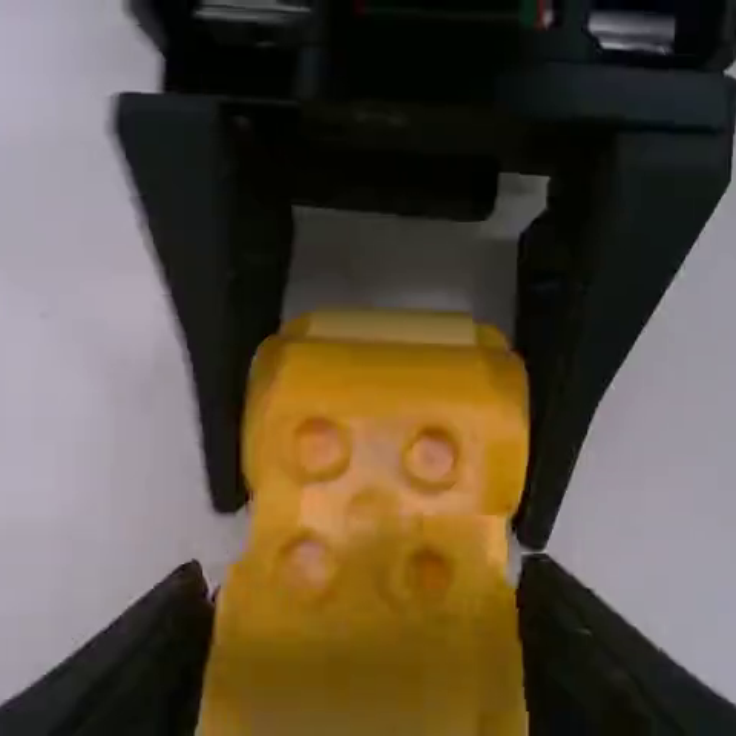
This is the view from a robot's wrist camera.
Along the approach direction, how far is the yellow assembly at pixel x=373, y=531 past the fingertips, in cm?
Roughly 0.8 centimeters.
